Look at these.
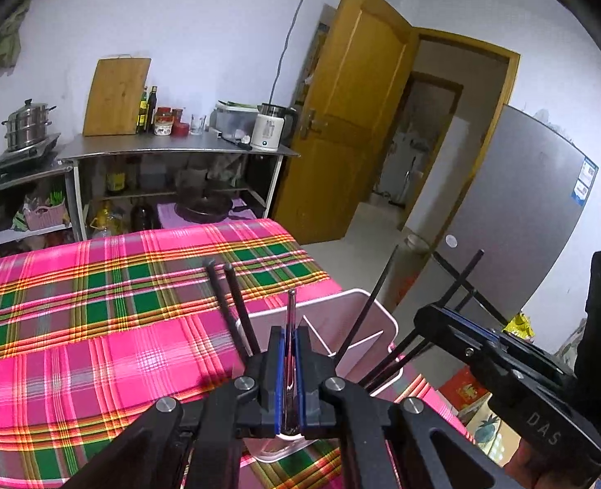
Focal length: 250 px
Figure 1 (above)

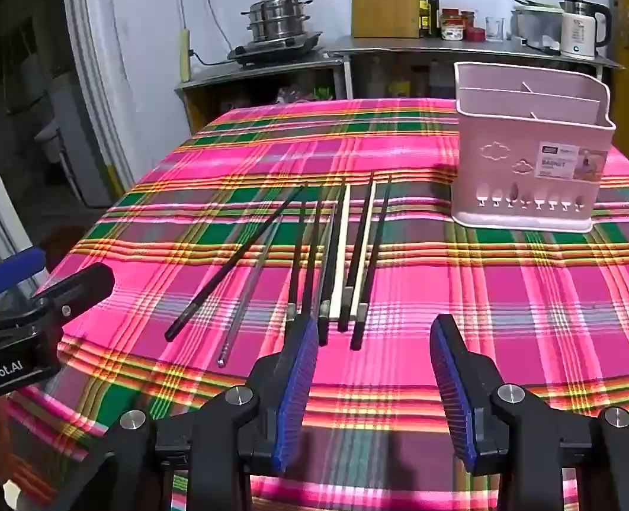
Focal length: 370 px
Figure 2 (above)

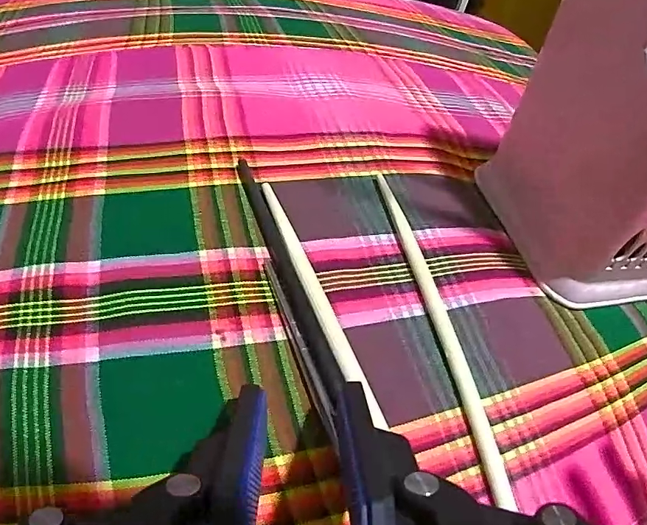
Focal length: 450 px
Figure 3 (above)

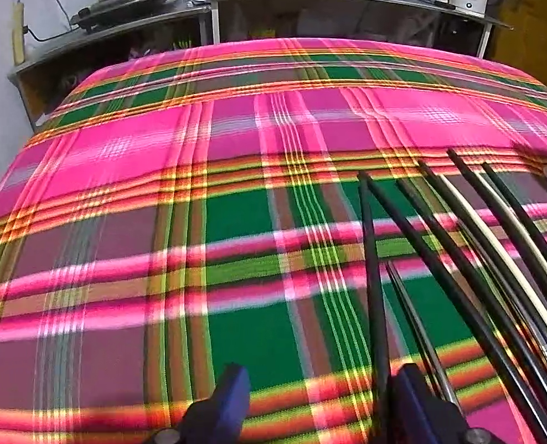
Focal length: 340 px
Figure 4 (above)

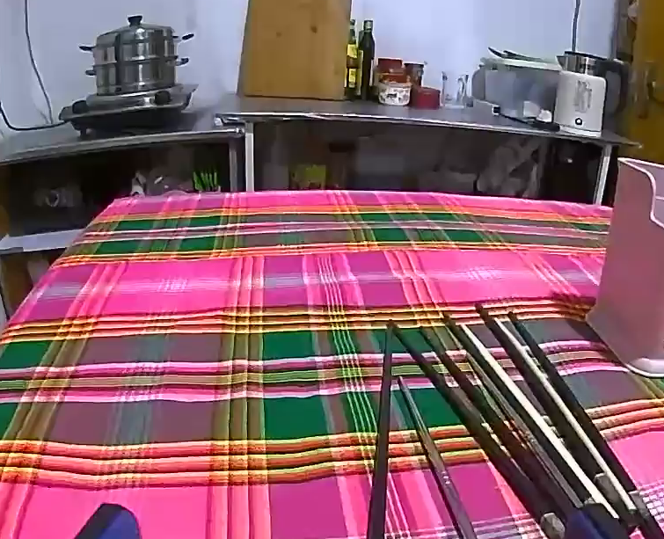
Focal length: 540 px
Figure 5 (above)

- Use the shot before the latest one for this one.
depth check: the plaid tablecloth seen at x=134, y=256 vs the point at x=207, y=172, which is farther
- The point at x=207, y=172
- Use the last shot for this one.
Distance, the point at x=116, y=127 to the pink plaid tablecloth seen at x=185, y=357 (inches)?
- 43.9in
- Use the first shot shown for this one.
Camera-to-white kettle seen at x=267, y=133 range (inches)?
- 45.0in
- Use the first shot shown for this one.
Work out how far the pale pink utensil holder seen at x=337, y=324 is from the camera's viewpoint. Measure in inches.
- 10.6in
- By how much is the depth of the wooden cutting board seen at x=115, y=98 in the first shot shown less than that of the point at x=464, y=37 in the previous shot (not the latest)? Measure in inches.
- 13.2in
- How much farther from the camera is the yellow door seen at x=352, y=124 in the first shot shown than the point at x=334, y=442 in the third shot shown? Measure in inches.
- 54.9in
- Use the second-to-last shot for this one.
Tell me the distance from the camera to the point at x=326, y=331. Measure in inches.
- 5.2in
